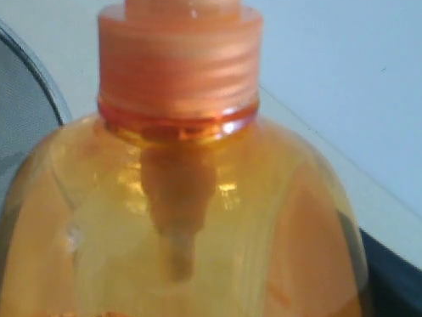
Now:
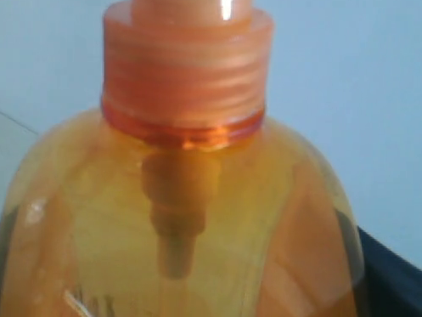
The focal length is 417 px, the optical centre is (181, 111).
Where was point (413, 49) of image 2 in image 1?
out of view
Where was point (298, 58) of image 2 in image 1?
out of view
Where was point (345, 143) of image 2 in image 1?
out of view
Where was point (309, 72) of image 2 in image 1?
out of view
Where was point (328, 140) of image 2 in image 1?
out of view
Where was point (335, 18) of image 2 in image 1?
out of view
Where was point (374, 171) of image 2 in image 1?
out of view
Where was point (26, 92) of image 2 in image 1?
out of view
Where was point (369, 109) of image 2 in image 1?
out of view
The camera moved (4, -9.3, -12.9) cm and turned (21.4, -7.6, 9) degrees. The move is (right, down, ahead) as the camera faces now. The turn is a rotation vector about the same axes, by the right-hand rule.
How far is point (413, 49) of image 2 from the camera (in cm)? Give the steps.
Same point in image 1: out of view, so can't triangulate
Depth ≈ 34.8 cm
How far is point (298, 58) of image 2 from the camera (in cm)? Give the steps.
Same point in image 1: out of view, so can't triangulate
Depth ≈ 39.0 cm
